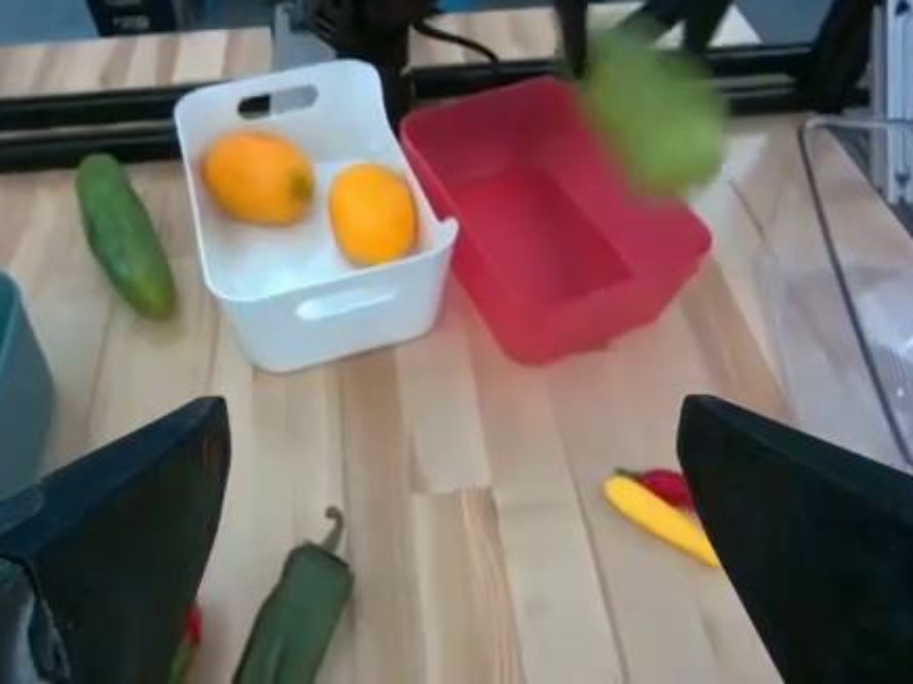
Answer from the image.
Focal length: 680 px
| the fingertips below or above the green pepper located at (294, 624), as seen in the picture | Above. |
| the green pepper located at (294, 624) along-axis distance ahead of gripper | 13 centimeters. |
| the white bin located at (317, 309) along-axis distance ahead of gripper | 25 centimeters. |
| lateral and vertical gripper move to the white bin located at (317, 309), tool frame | Left by 5 centimeters, down by 7 centimeters. |
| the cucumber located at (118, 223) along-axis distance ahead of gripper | 34 centimeters. |
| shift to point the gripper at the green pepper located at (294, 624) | Left by 5 centimeters, down by 17 centimeters. |
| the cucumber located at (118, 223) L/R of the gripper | Left. |
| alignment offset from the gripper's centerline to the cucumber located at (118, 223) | Left by 19 centimeters, down by 4 centimeters. |
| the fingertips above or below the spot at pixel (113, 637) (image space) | Above. |
